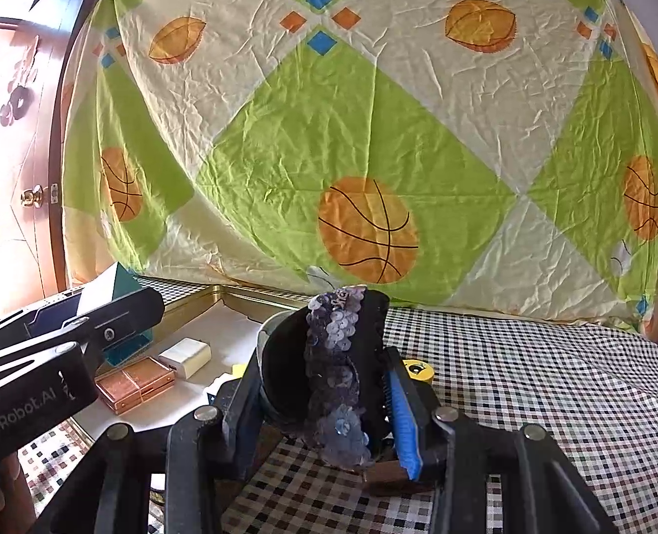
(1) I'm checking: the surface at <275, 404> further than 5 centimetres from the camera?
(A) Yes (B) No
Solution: A
